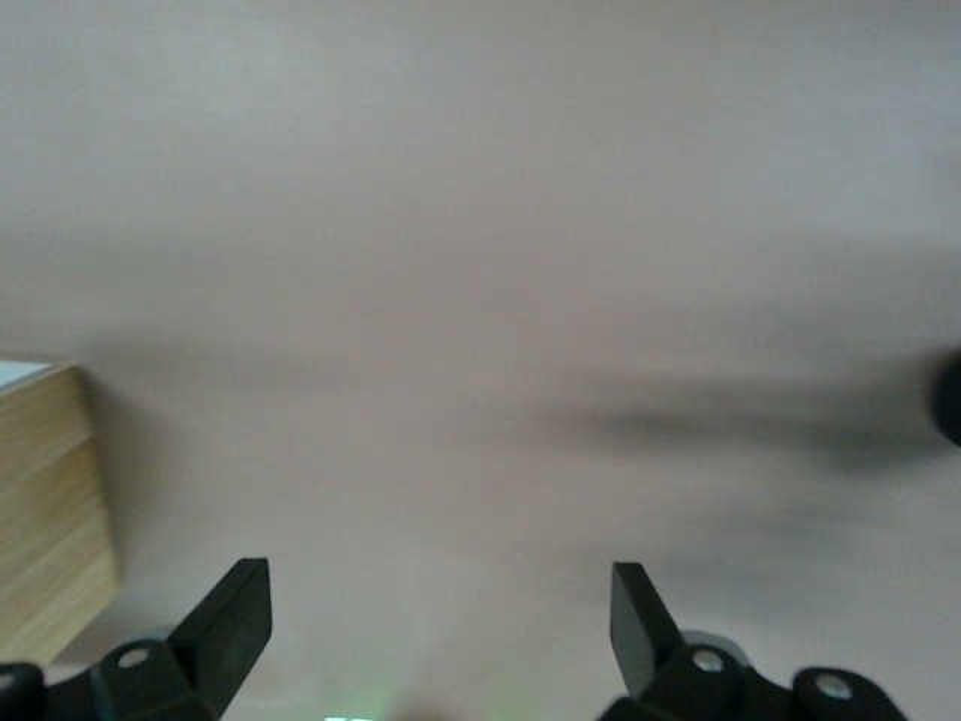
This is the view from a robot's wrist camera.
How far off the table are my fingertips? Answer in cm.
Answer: around 34.7 cm
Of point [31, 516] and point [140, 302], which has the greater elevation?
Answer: point [31, 516]
